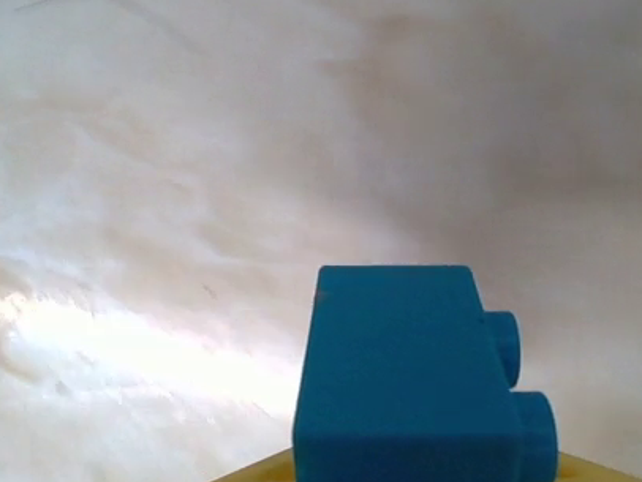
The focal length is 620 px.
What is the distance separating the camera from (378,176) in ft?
0.415

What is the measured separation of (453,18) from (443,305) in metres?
0.069

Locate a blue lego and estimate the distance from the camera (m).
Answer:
(408, 440), 0.050 m

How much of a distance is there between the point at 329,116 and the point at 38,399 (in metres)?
0.094

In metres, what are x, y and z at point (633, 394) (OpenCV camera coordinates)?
(0.073, 0.036, 0.138)

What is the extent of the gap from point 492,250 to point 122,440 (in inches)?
3.81

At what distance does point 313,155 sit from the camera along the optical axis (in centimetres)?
12.6

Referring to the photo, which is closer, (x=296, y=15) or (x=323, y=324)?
(x=323, y=324)

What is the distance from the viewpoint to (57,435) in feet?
0.499

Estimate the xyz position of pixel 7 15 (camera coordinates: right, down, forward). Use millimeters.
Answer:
(-58, -42, 122)

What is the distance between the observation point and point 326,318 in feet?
0.218

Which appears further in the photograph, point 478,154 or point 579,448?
point 579,448

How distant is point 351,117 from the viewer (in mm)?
123

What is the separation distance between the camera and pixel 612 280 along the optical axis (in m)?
0.130

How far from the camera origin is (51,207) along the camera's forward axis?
13.4 centimetres

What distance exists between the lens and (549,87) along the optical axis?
118 millimetres

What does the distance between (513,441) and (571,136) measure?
0.287ft

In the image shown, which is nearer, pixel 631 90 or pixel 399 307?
pixel 399 307
